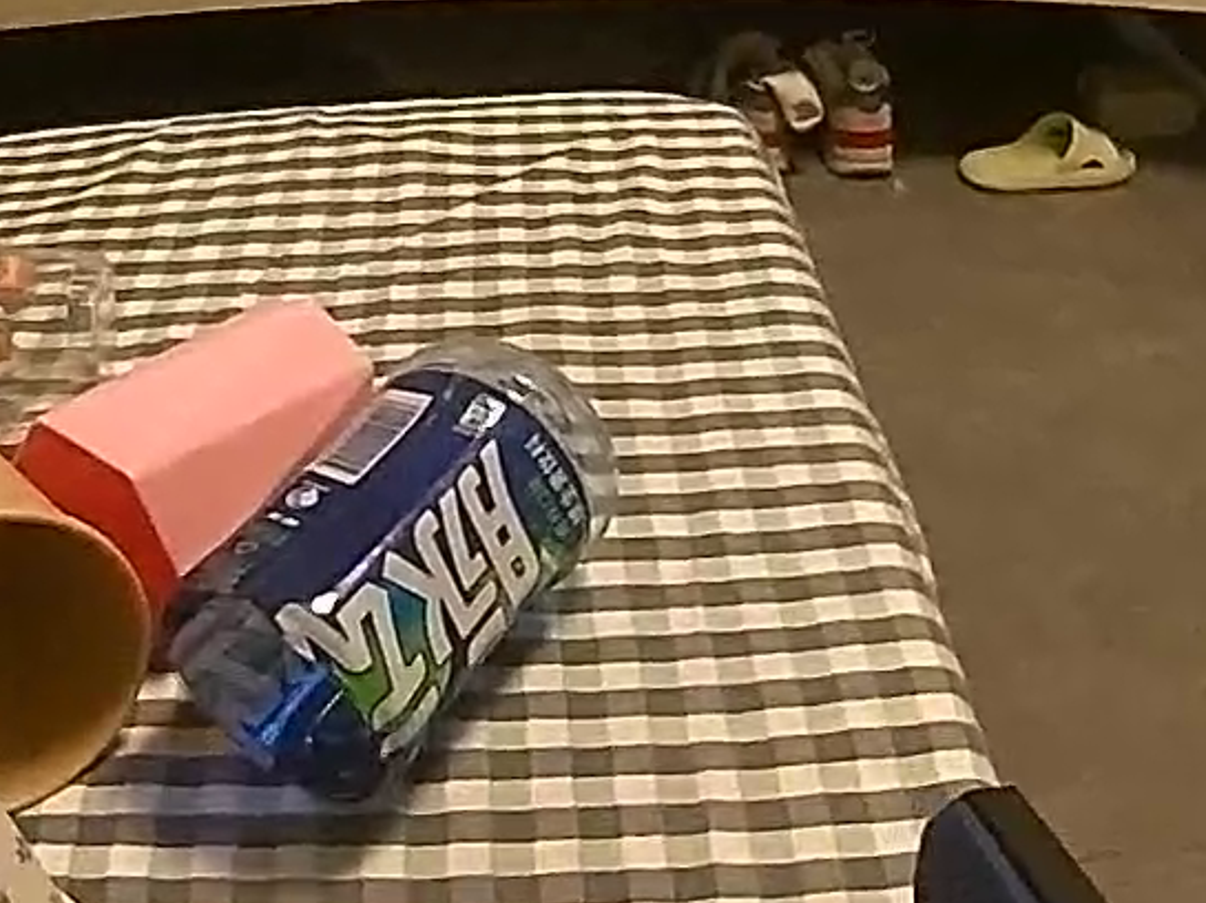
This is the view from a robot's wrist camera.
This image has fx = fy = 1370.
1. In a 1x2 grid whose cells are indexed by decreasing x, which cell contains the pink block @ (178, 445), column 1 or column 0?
column 1
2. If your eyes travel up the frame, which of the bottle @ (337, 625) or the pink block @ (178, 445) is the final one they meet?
the pink block
